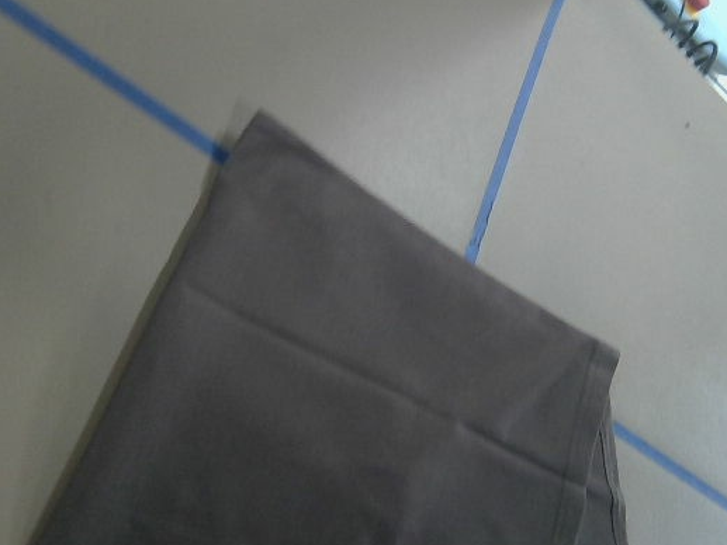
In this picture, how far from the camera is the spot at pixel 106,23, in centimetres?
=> 35.5 centimetres
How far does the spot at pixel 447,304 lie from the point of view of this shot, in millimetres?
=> 432 millimetres
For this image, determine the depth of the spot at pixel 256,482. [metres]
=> 0.340 metres
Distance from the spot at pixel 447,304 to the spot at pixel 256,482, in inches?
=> 6.7 inches
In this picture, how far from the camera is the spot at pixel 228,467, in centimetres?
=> 33.4 centimetres
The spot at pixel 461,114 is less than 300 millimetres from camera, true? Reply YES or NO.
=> NO
